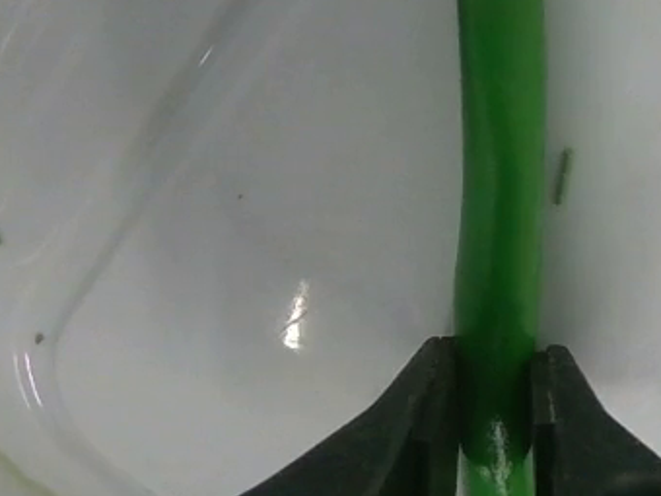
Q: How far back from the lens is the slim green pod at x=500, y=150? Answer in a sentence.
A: The distance between the lens and the slim green pod at x=500, y=150 is 12.4 cm.
